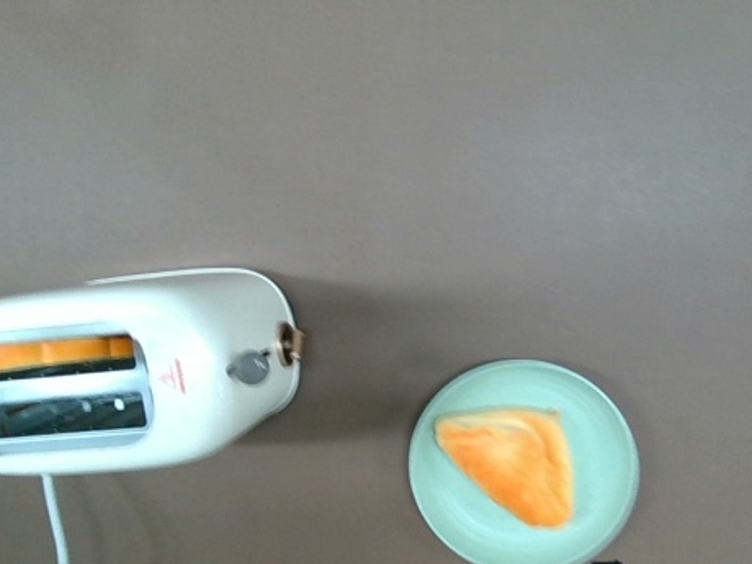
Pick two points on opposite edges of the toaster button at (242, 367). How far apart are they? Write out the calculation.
Physical size ≈ 2.8 cm
Edges: (228, 367), (268, 367)
Size in pixels = 268 - 228 = 40 px
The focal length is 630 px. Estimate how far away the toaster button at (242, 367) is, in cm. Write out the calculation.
Depth = focal length · physical size / size in pixels = 630 · 2.8 / 40 = 44.1 cm
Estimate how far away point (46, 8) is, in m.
0.55
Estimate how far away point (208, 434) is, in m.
0.43
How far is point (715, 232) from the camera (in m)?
0.53
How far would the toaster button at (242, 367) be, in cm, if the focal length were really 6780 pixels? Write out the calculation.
Depth = focal length · physical size / size in pixels = 6780 · 2.8 / 40 = 474.6 cm
